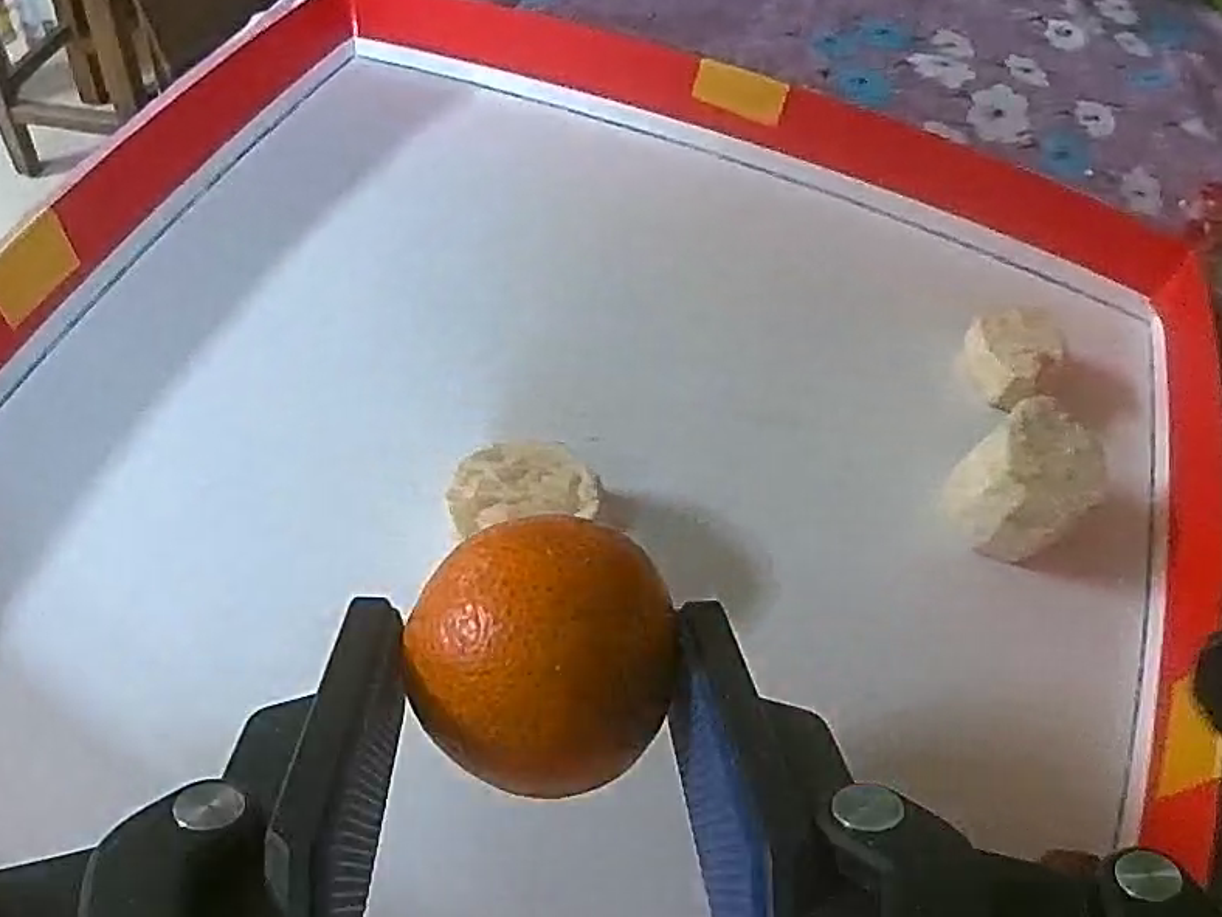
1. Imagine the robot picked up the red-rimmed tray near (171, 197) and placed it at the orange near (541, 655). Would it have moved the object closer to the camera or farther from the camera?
Closer.
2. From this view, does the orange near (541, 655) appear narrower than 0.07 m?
Yes.
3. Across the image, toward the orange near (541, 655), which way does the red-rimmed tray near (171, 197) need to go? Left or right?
Right.
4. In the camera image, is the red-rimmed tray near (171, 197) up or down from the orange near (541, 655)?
Up.
